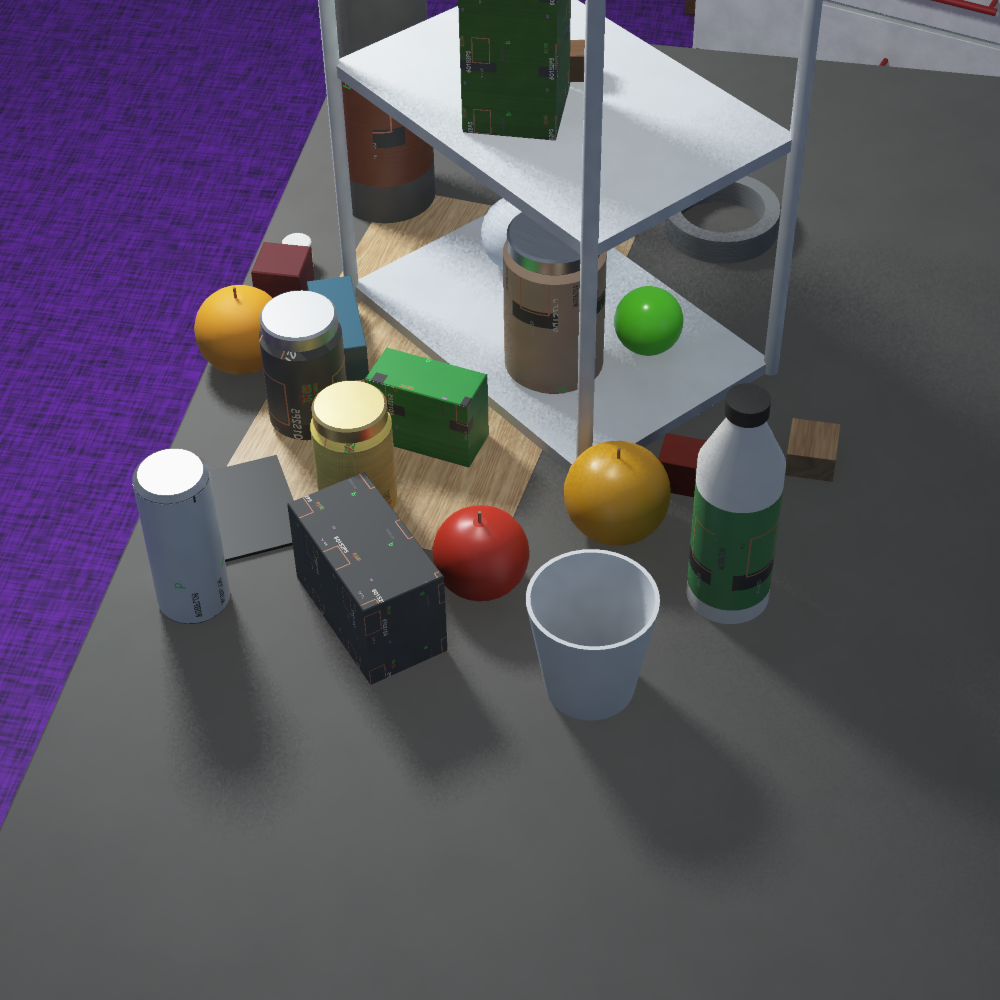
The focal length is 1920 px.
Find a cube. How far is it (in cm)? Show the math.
Position in the image: (681, 462)
Edges: (672, 492), (685, 436)
Apparent size = √((685 - 672)² + (492 - 436)²) = 57 px
Real size ≈ 4.4 cm
Distance from the camera = focal length × real size / apparent size = 1920 × 4.4 / 57 = 148.2 cm
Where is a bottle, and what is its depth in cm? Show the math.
Position in the image: (736, 511)
Edges: (694, 499), (780, 507)
Apparent size = √((780 - 694)² + (507 - 499)²) = 86 px
Real size ≈ 5.9 cm
Distance from the camera = focal length × real size / apparent size = 1920 × 5.9 / 86 = 131.7 cm
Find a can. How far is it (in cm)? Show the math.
Position in the image: (182, 535)
Edges: (145, 543), (219, 529)
Apparent size = √((219 - 145)² + (543 - 529)²) = 75 px
Real size ≈ 5.2 cm
Distance from the camera = focal length × real size / apparent size = 1920 × 5.2 / 75 = 133.1 cm
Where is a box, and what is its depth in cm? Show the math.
Position in the image: (433, 405)
Edges: (385, 396), (488, 423)
Apparent size = √((488 - 385)² + (423 - 396)²) = 106 px
Real size ≈ 8.6 cm
Distance from the camera = focal length × real size / apparent size = 1920 × 8.6 / 106 = 155.8 cm
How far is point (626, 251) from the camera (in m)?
1.698
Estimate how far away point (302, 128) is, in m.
3.111
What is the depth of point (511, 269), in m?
1.477
